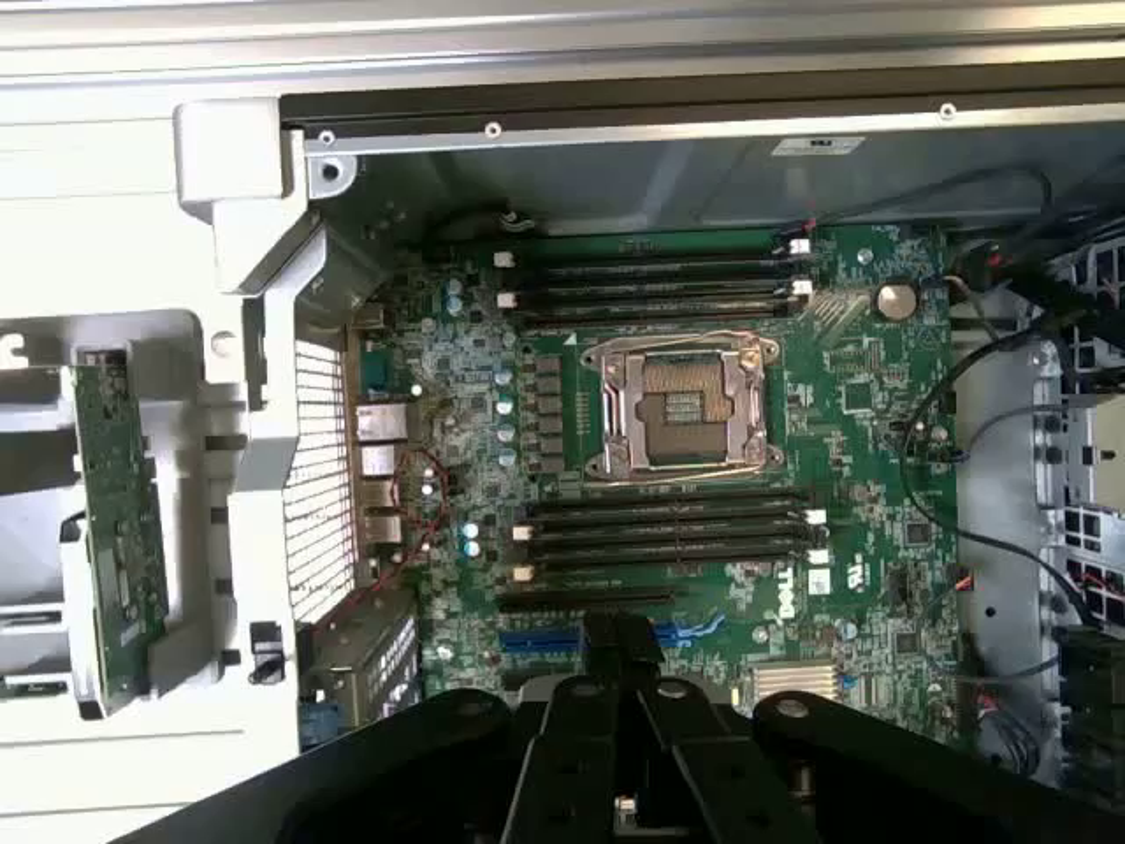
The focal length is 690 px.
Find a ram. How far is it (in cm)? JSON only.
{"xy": [122, 528], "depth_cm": 31.8}
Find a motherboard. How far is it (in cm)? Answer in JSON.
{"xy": [844, 440], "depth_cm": 36.0}
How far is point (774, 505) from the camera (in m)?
0.359
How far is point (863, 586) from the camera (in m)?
0.363
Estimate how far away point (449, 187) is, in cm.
27.3
